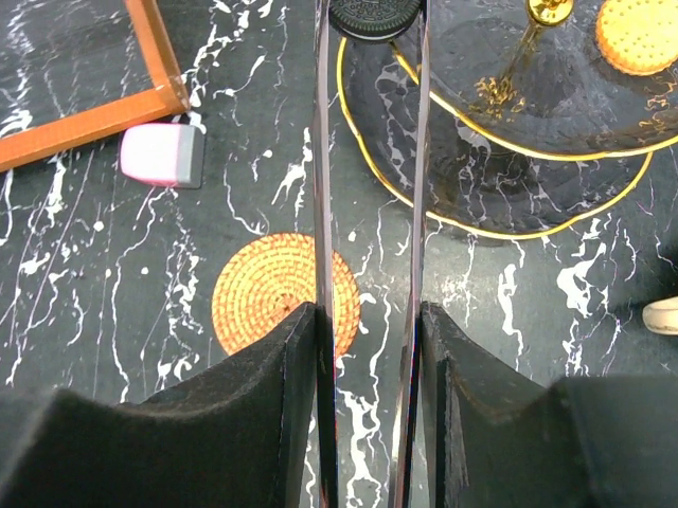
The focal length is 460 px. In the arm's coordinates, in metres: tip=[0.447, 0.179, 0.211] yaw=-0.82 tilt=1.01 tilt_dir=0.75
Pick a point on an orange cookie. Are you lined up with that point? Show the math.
Orange cookie: at (643, 31)
Going straight down, the gripper lands at: (377, 317)
Offset right in the picture ≈ 0.141 m
Offset up in the picture ≈ 0.146 m
Picture right, in the arm's axes = (cos(yaw), sin(yaw)) = (cos(-0.82), sin(-0.82)) = (0.682, -0.731)
Picture up, in the arm's axes = (-sin(yaw), cos(yaw)) = (0.731, 0.682)
Move = offset right × picture right + offset up × picture up = 0.141 × (0.682, -0.731) + 0.146 × (0.731, 0.682) = (0.203, -0.003) m
Target = tip + move = (0.447, 0.179) + (0.203, -0.003) = (0.650, 0.176) m
Distance to move = √(0.203² + (-0.003)²) = 0.203 m
Lined up (within 0.02 m)? 0.203 ≥ 0.02, so no
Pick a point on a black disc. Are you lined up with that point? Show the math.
Black disc: at (380, 21)
Going straight down, the gripper lands at: (377, 317)
Offset right in the picture ≈ 0.004 m
Offset up in the picture ≈ 0.098 m
Picture right, in the arm's axes = (cos(yaw), sin(yaw)) = (cos(-0.82), sin(-0.82)) = (0.682, -0.731)
Picture up, in the arm's axes = (-sin(yaw), cos(yaw)) = (0.731, 0.682)
Move = offset right × picture right + offset up × picture up = 0.004 × (0.682, -0.731) + 0.098 × (0.731, 0.682) = (0.074, 0.064) m
Target = tip + move = (0.447, 0.179) + (0.074, 0.064) = (0.521, 0.243) m
Distance to move = √(0.074² + 0.064²) = 0.098 m
Lined up (within 0.02 m)? 0.098 ≥ 0.02, so no
